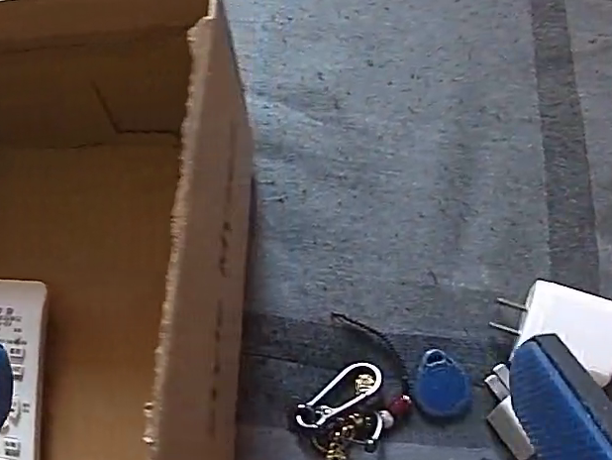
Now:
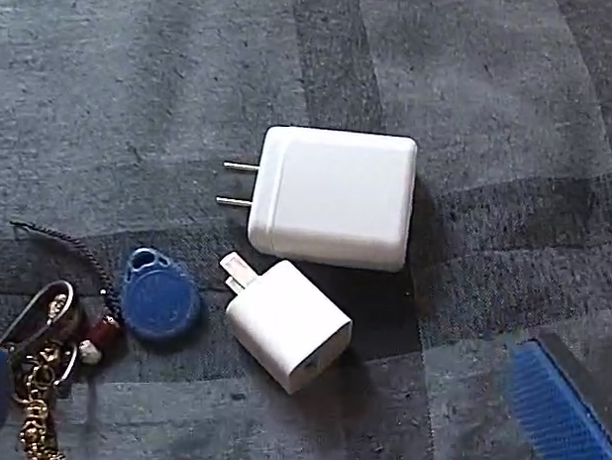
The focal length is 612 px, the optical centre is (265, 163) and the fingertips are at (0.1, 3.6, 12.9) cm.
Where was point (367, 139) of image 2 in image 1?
[602, 302]
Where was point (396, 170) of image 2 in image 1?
out of view
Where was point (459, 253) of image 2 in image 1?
out of view
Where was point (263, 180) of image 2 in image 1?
[531, 319]
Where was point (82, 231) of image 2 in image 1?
[386, 328]
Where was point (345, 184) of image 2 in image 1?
[583, 331]
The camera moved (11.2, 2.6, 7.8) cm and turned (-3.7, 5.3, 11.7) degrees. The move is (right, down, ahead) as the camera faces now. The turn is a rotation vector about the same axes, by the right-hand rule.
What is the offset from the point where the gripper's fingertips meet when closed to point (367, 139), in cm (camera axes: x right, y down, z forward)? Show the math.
In image 1: (602, 302)
Lens distortion: too large to triangulate
Depth: about 19.6 cm
Right of the camera = (x - centre x) * depth / focal length = (367 - 265) * 19.6 / 612 = 3.3 cm
Down from the camera = (y - centre y) * depth / focal length = (139 - 163) * 19.6 / 612 = -0.8 cm
From the fingertips = (right, down, depth) - fingertips = (3.3, -0.8, 19.6) - (0.1, 3.6, 12.9) = (3.2, -4.4, 6.7) cm
Would closing now pinch that exact spot? no
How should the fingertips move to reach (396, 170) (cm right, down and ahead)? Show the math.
In image 1: out of view, so can't triangulate
Depth: about 18.9 cm
Right of the camera = (x - centre x) * depth / focal length = (396 - 265) * 18.9 / 612 = 4.0 cm
Down from the camera = (y - centre y) * depth / focal length = (170 - 163) * 18.9 / 612 = 0.2 cm
From the fingertips = (right, down, depth) - fingertips = (4.0, 0.2, 18.9) - (0.1, 3.6, 12.9) = (3.9, -3.4, 6.0) cm
Would closing now pinch that exact spot? no
